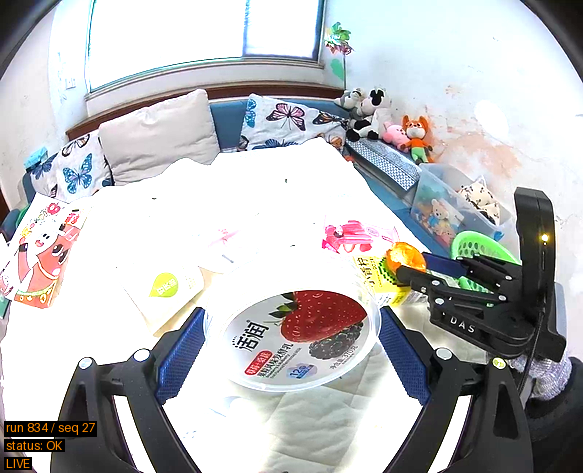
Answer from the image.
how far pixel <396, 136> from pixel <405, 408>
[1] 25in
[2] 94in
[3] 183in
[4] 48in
[4]
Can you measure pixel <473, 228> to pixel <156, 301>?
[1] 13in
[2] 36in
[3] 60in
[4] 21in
[2]
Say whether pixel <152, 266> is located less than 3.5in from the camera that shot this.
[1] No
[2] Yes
[1]
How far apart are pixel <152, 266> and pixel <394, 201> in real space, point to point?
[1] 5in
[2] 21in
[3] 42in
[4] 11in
[3]
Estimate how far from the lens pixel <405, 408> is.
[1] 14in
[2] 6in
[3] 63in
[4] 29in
[2]
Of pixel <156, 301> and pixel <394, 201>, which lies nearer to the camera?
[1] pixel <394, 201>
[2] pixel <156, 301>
[2]
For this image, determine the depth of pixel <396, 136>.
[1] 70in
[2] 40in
[2]
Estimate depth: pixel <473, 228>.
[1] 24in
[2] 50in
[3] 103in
[1]
